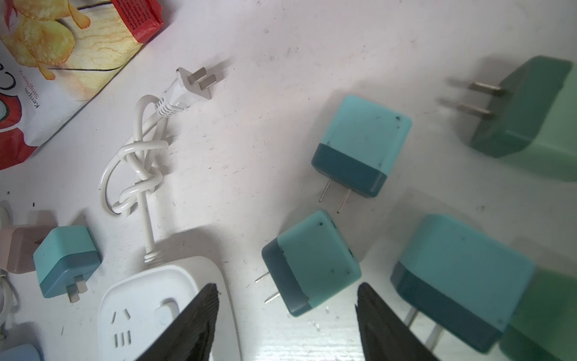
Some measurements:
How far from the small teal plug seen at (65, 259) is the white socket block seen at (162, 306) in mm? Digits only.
122
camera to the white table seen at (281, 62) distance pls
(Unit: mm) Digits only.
161
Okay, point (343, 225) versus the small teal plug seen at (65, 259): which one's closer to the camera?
point (343, 225)
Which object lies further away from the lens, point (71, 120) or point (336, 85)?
point (71, 120)
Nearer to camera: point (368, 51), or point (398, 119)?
point (398, 119)
